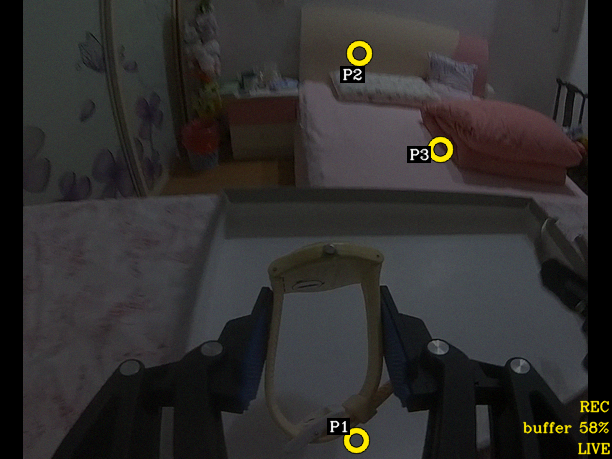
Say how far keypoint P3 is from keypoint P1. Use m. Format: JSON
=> {"answer_m": 1.215}
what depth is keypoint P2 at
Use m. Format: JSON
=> {"answer_m": 1.650}
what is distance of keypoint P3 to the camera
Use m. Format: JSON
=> {"answer_m": 1.100}
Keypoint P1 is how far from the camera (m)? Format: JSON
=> {"answer_m": 0.121}
